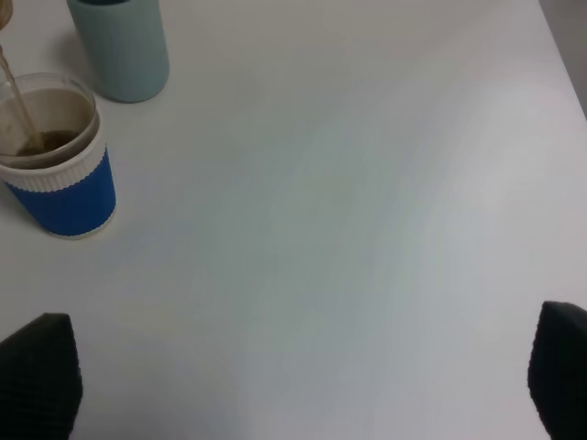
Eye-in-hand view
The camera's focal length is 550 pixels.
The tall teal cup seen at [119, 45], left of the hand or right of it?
left
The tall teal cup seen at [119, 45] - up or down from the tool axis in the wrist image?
up
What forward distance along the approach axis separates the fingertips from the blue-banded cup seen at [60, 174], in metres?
0.203 m
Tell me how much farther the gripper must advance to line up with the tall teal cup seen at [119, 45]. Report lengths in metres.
0.328 m
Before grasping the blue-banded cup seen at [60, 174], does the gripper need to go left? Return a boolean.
true
